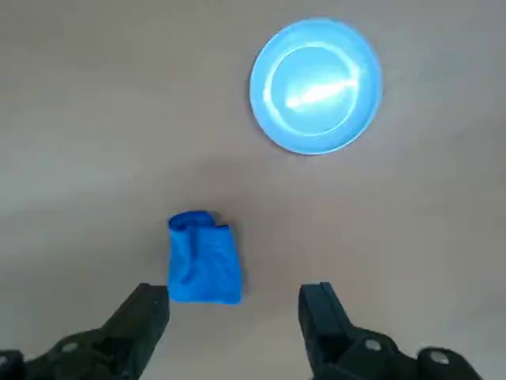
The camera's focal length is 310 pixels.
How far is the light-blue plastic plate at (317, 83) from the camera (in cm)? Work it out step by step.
Real size ≈ 20.0 cm
Edges: (267, 134), (364, 38)
Size in the image = √((364 - 267)² + (134 - 38)²) = 136 px
Depth = focal length · real size / size in the image = 310 · 20.0 / 136 = 45.6 cm
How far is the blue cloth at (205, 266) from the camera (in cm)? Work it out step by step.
Real size ≈ 15.6 cm
Edges: (205, 211), (205, 302)
Size in the image = 302 - 211 = 91 px
Depth = focal length · real size / size in the image = 310 · 15.6 / 91 = 53.1 cm
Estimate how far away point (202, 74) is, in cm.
48.8
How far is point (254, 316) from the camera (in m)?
0.567
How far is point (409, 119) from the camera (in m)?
0.494
